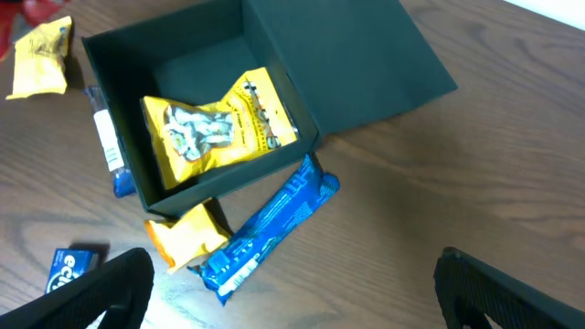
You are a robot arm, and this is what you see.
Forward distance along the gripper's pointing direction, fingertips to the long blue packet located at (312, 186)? 20.7 cm
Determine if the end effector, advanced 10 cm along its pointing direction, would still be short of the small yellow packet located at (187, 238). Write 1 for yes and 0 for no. 1
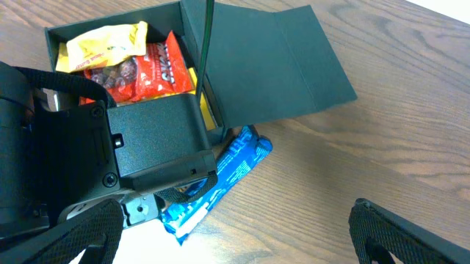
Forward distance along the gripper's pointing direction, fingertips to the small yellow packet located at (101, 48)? 25.9 cm
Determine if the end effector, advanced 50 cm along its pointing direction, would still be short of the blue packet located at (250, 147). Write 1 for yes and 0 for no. 0
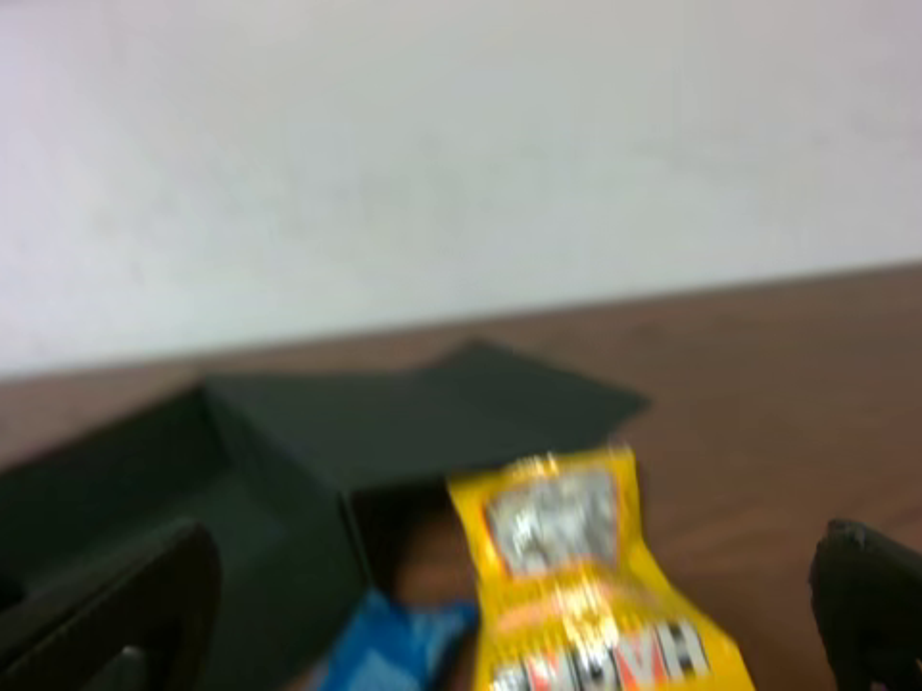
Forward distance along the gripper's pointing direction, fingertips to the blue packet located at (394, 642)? 11.3 cm
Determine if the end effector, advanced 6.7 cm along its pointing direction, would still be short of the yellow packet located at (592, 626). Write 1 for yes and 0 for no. 1
